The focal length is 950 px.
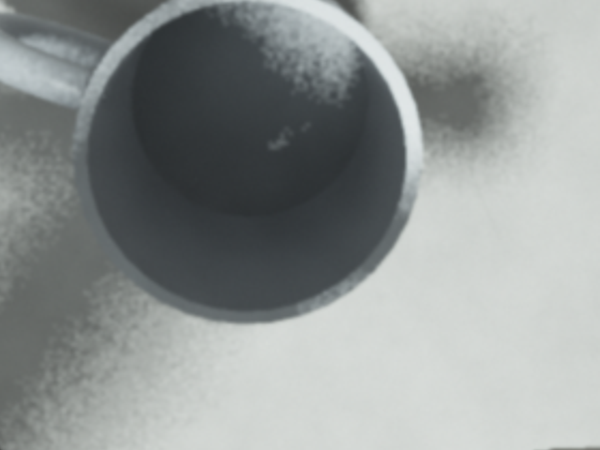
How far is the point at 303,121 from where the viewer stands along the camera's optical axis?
0.267 metres

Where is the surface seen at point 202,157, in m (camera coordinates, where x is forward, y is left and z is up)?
(0.269, 0.028, 0.019)

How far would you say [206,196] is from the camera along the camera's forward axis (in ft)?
0.893

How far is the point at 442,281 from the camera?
11.30 inches

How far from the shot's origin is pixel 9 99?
0.266 metres

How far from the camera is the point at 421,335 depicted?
0.292 meters

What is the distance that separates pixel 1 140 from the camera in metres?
0.269

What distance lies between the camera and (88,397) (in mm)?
294

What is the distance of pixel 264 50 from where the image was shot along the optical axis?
261mm
